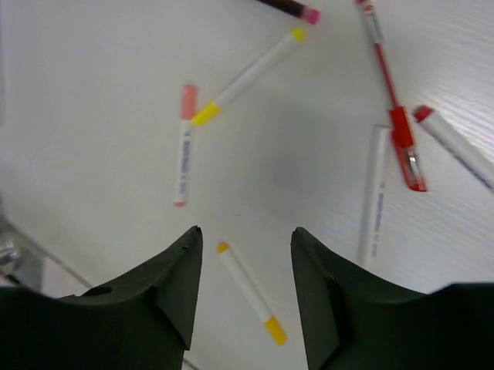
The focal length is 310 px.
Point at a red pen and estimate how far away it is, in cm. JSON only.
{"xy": [402, 136], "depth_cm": 21.6}
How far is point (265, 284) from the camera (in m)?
0.310
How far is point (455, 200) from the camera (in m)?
0.219
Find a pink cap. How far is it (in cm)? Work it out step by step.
Location: (189, 92)
Opposite edges: (189, 85), (189, 119)
Span in pixels = 119 - 85 = 34 px
True span ≈ 3.1 cm
Depth = focal length · true span / span in pixels = 310 · 3.1 / 34 = 28.3 cm
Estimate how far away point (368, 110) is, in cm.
22.6
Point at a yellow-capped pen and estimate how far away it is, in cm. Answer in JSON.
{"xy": [282, 48], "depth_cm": 23.7}
